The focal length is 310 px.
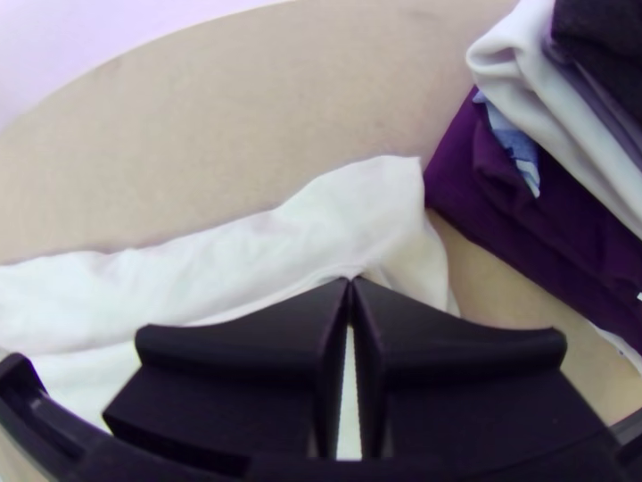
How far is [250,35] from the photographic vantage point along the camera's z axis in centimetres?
20.7

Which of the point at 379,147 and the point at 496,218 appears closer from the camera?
the point at 496,218

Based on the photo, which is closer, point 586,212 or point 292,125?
point 586,212

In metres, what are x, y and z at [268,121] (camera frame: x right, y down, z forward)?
(-0.037, -0.080, 0.196)

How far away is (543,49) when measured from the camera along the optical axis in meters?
0.072

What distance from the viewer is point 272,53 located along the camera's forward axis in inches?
8.02

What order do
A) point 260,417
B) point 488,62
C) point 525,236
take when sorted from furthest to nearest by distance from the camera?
point 525,236 > point 488,62 > point 260,417

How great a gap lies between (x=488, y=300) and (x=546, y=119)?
0.403 feet

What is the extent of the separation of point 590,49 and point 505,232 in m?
0.122

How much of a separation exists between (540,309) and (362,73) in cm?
21.6

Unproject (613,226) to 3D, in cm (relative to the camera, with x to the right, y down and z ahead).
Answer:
(15.2, -0.2, 10.6)

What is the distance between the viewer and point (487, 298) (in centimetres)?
17.7

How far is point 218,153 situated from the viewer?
0.194 metres

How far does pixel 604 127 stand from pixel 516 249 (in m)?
0.098

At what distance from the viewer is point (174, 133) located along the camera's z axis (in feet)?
0.649

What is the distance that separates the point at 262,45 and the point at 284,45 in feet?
0.061

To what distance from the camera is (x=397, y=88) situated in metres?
0.196

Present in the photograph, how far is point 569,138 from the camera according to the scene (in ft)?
0.302

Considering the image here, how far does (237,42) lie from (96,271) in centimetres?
20.5

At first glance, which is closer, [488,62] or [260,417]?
[260,417]

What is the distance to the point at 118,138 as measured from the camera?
200mm

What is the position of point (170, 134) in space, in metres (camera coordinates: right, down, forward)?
(-0.113, -0.075, 0.198)

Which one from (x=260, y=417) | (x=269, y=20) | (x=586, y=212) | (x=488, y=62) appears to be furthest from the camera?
(x=269, y=20)
